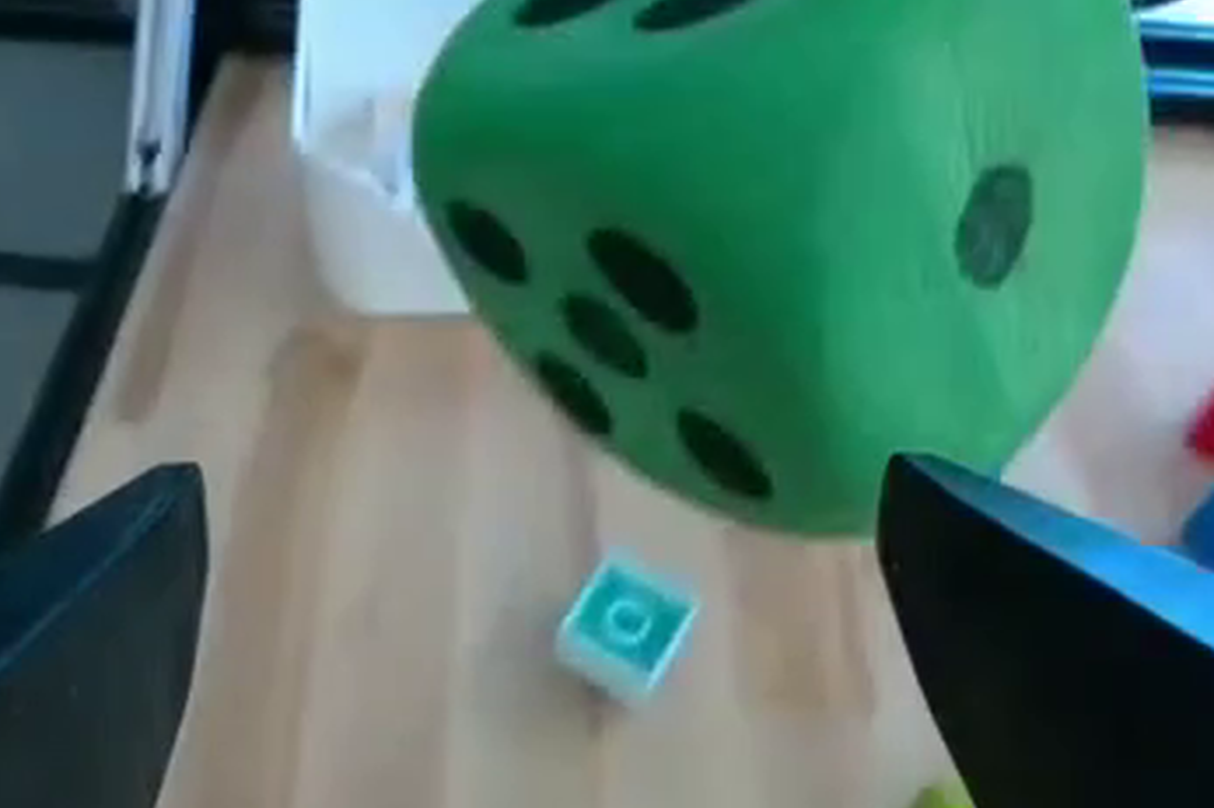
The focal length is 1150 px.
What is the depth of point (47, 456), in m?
0.404
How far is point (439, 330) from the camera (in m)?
0.456
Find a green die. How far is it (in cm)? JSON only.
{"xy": [785, 176], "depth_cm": 12.7}
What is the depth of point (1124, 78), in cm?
15.4
